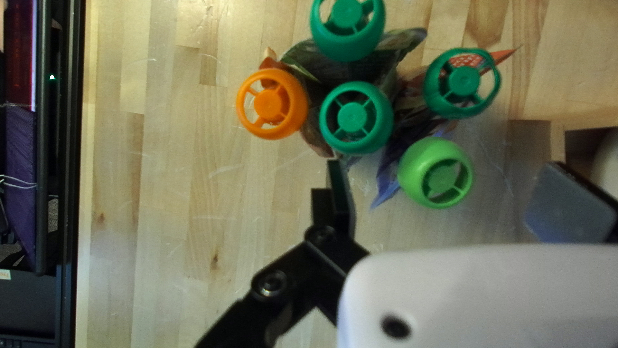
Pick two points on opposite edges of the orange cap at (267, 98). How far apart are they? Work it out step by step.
Actual span ≈ 3.1 cm
Opposite edges: (251, 74), (291, 133)
Apparent span = sqrt((291 - 251)^2 + (133 - 74)^2) = 71 px
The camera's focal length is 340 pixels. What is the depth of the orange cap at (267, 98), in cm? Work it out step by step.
Distance from the camera = focal length * actual span / apparent span = 340 * 3.1 / 71 = 14.8 cm
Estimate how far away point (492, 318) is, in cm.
6.4
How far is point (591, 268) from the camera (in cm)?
7.4
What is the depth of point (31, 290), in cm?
64.7
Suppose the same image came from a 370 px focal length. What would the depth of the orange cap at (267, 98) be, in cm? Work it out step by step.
Distance from the camera = focal length * actual span / apparent span = 370 * 3.1 / 71 = 16.2 cm
